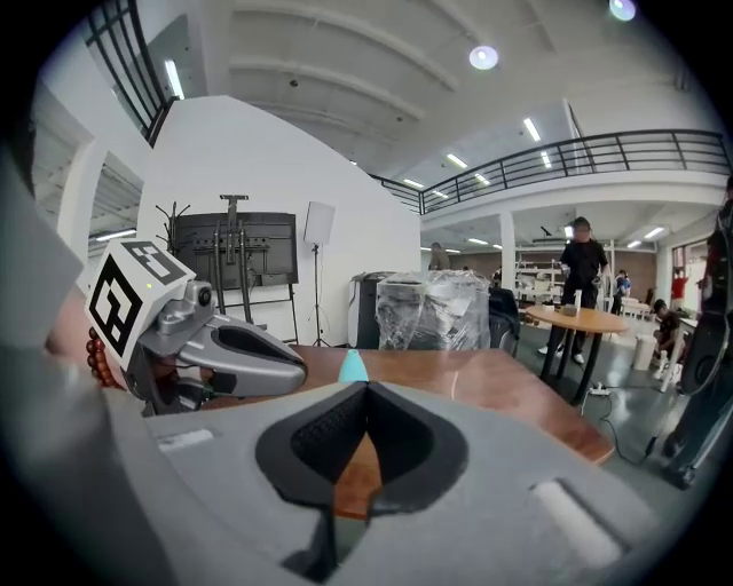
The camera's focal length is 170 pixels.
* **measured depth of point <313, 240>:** 156.8 centimetres.
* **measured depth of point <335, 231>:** 185.1 centimetres.
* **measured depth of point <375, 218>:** 221.3 centimetres.
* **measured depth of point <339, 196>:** 186.2 centimetres.
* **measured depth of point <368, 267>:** 216.7 centimetres.
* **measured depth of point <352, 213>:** 198.3 centimetres.
